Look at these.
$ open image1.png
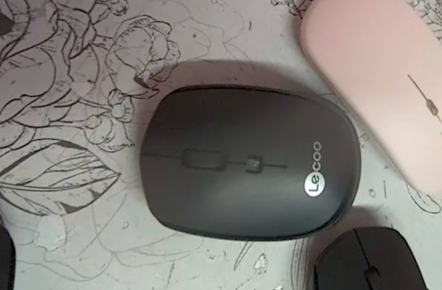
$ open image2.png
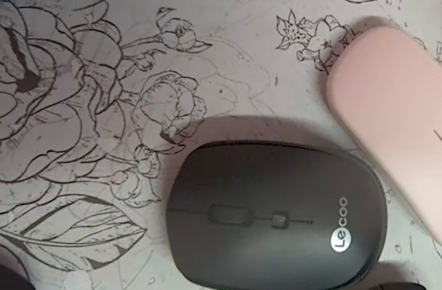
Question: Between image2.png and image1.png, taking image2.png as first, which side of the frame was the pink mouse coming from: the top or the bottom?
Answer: the bottom

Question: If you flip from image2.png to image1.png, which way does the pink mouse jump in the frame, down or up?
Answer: up

